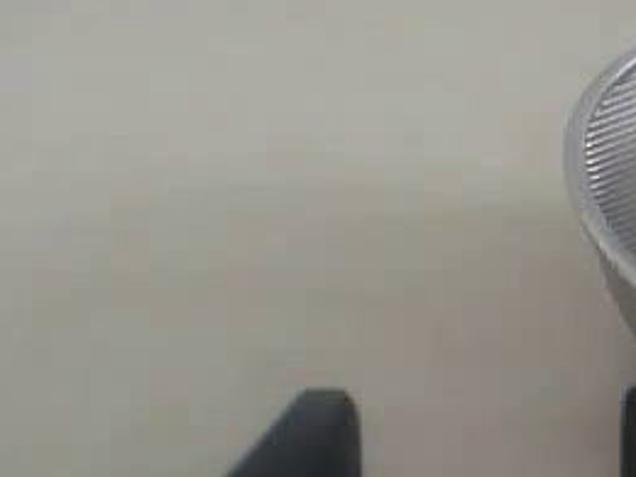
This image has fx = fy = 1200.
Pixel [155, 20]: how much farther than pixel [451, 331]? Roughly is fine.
The gap is 19cm.
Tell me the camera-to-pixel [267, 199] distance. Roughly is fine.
It's roughly 44cm from the lens.
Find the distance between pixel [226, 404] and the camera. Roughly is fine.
Roughly 35cm from the viewpoint.
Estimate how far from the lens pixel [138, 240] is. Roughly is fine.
42cm.
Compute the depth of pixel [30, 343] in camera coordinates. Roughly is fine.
About 38cm from the camera.
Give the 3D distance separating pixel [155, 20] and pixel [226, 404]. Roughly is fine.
~26cm
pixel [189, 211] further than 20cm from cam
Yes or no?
Yes
